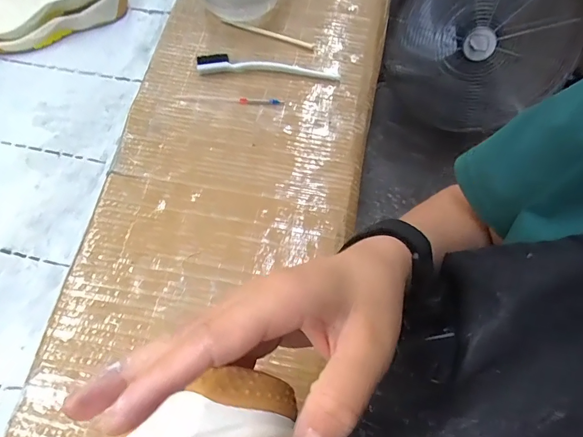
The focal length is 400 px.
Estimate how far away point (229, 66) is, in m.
0.468
